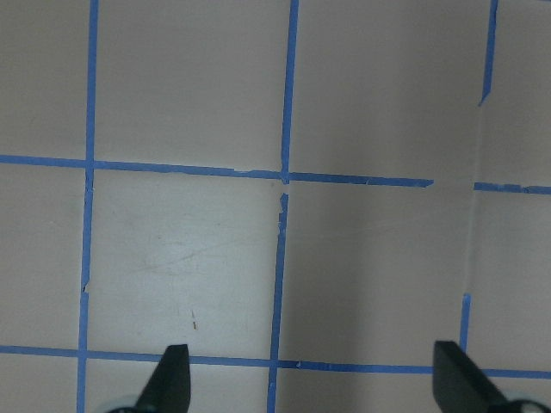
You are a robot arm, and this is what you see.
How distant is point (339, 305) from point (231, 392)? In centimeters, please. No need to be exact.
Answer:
18 cm
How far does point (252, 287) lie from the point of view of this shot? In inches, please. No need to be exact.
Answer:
20 in
